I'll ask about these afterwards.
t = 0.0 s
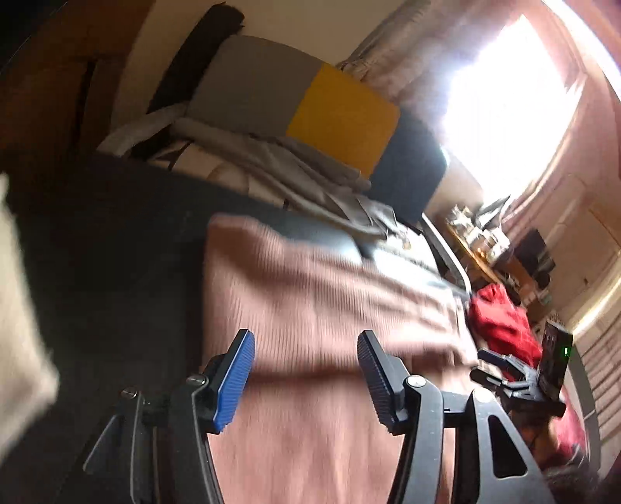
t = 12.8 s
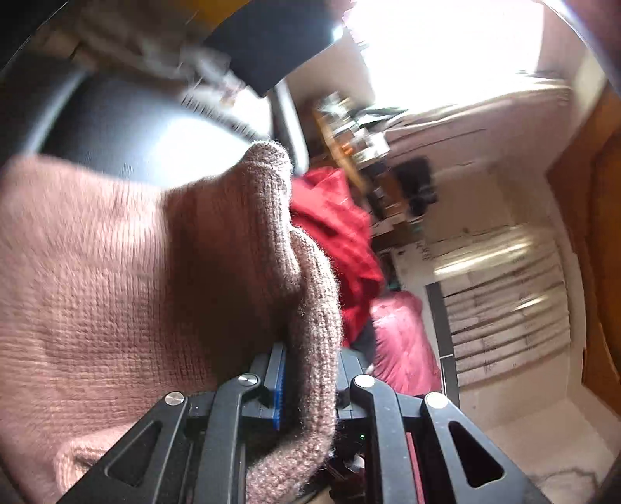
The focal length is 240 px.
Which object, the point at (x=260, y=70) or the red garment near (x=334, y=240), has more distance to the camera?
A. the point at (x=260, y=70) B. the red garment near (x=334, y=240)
A.
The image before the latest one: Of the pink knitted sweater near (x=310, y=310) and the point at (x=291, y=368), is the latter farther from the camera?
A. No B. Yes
A.
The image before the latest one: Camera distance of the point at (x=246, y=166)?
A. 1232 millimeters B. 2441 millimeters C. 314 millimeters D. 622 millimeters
D.
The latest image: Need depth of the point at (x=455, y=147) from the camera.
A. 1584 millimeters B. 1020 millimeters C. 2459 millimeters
A.
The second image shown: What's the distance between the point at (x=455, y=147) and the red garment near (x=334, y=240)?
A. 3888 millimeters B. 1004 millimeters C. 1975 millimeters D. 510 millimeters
C.
